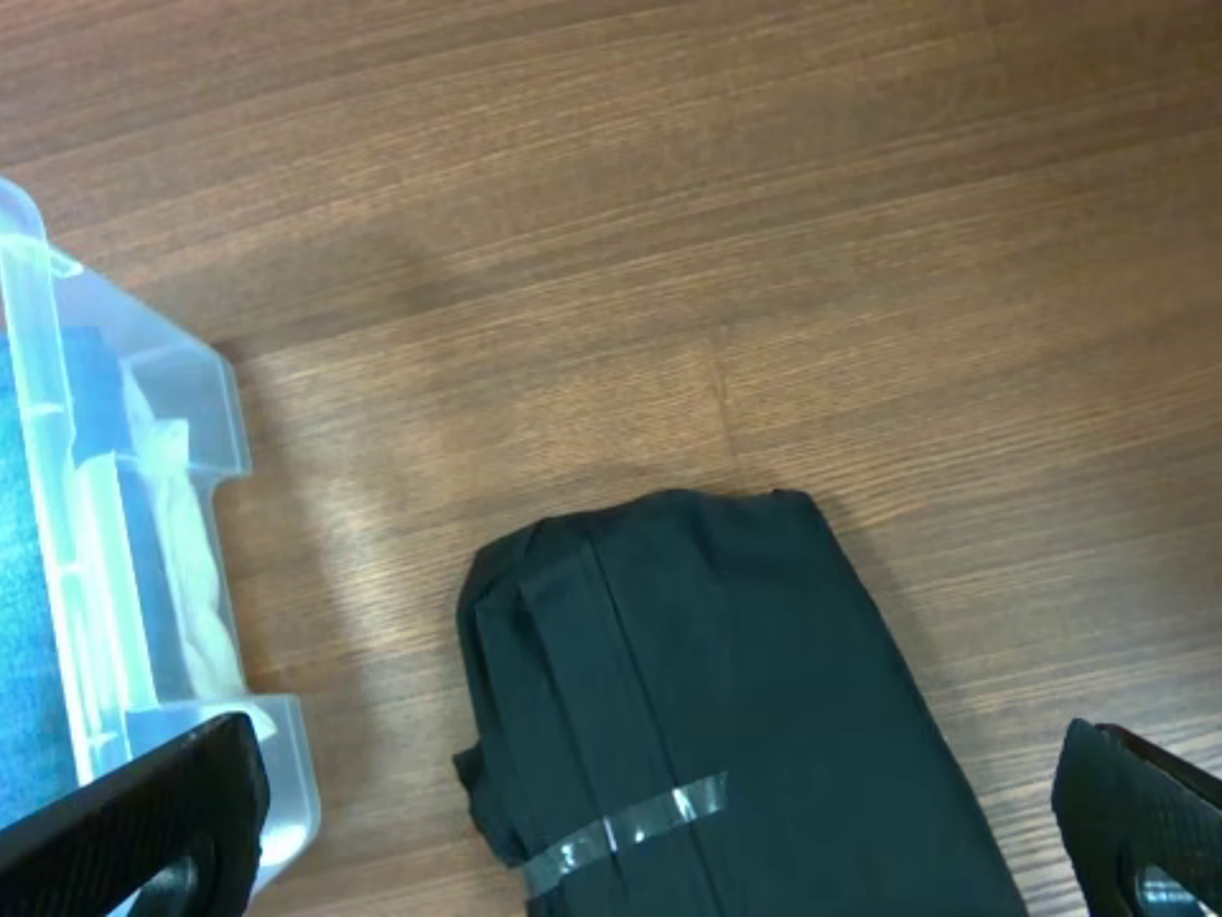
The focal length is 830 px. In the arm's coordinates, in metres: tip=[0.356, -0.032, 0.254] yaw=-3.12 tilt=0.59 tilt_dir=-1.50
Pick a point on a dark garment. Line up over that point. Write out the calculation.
Dark garment: pixel (678, 648)
Going straight down, the gripper lands at: (702, 639)
Error right in the picture ≈ -0.009 m
Error up in the picture ≈ -0.003 m
Picture right, in the arm's axes = (cos(yaw), sin(yaw)) = (cos(-3.12), sin(-3.12)) = (-1.000, -0.022)
Picture up, in the arm's axes = (-sin(yaw), cos(yaw)) = (0.022, -1.000)
Move = error right * picture right + error up * picture up = -0.009 * (-1.000, -0.022) + (-0.003) * (0.022, -1.000) = (0.009, 0.003) m
Goal = tip + move = (0.356, -0.032) + (0.009, 0.003) = (0.365, -0.029) m
Distance to move = sqrt(0.009^2 + 0.003^2) = 0.009 m
Already lined up (within 0.02 m)? 0.009 < 0.02, so yes
